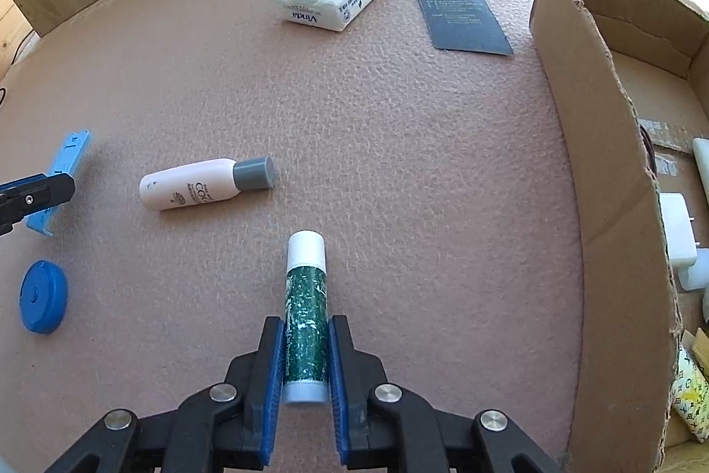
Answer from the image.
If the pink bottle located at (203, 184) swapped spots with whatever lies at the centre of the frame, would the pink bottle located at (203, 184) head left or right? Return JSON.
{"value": "right"}

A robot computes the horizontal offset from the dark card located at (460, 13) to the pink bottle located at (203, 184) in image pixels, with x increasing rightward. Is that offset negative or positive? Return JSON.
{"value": "negative"}

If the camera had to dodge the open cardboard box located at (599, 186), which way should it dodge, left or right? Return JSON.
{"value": "left"}

